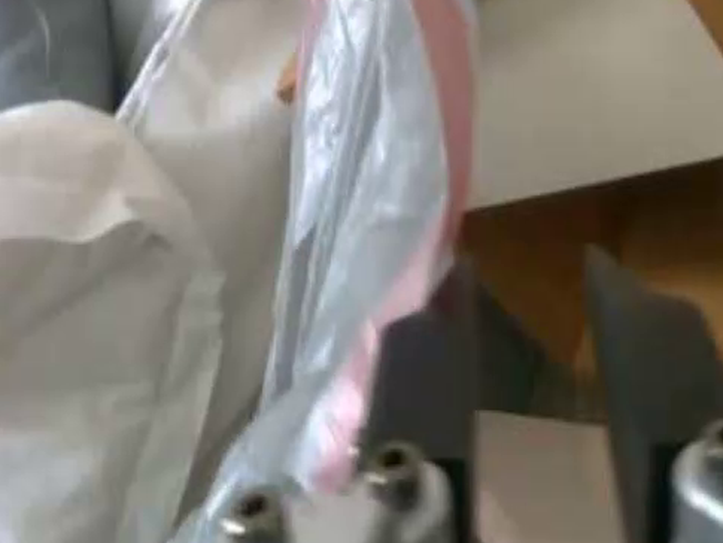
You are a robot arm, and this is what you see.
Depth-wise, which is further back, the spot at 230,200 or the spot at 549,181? The spot at 230,200
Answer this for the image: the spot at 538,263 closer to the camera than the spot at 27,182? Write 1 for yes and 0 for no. 0
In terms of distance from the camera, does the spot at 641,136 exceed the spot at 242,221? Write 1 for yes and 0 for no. 0
